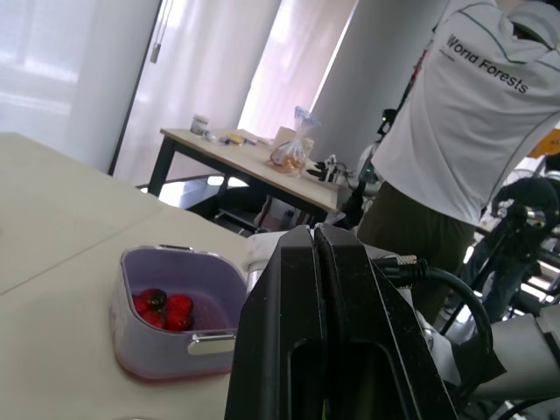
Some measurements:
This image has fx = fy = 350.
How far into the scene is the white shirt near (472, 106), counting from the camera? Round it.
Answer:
90 centimeters, roughly.
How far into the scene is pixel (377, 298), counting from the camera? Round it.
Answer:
6 centimeters, roughly.
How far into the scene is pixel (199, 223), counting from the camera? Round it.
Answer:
73 centimeters, roughly.
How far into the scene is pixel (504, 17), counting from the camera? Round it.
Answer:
88 centimeters, roughly.
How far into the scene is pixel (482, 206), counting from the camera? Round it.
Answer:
93 centimeters, roughly.
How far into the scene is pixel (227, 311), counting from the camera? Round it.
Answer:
43 centimeters, roughly.
